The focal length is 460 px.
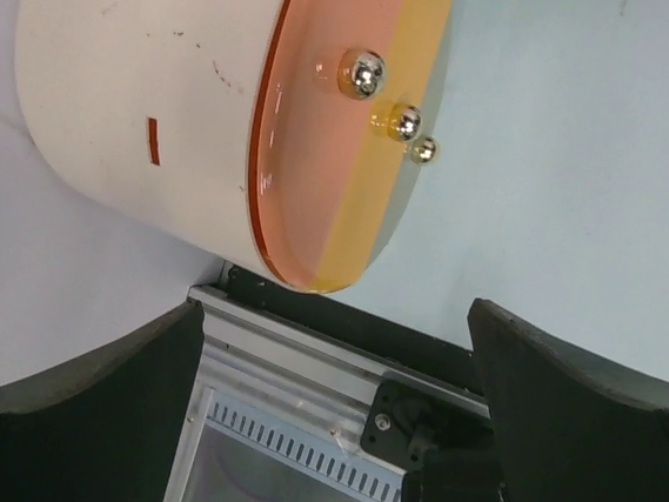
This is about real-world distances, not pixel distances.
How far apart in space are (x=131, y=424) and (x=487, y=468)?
246 millimetres

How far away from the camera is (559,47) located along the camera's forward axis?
368 millimetres

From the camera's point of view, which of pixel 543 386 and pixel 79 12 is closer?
pixel 543 386

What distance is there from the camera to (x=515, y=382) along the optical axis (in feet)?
0.36

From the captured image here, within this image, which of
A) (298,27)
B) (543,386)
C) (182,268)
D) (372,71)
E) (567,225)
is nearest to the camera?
(543,386)

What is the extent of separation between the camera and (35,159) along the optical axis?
264 mm

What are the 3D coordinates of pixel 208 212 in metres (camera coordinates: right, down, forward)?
(-0.058, -0.018, 0.213)

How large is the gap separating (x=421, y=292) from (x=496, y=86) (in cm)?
18.6

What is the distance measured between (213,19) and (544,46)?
29.9 cm

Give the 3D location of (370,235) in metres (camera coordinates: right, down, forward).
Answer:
(0.024, -0.010, 0.308)

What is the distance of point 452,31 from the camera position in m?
0.39

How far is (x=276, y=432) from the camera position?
1.463 ft

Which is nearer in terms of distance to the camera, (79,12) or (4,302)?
(79,12)

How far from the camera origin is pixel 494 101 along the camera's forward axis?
1.257 feet

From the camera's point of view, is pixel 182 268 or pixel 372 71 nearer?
pixel 372 71

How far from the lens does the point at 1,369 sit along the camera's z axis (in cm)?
28.8

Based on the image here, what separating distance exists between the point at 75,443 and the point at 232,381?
0.39 metres

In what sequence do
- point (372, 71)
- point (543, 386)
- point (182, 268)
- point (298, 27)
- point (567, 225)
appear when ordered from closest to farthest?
point (543, 386) < point (298, 27) < point (372, 71) < point (567, 225) < point (182, 268)

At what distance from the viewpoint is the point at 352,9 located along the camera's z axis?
0.645ft

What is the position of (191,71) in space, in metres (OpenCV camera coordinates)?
(-0.060, -0.075, 0.191)

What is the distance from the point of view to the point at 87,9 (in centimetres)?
21.5

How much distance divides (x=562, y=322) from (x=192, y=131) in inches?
12.72

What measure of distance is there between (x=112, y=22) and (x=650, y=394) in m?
0.24
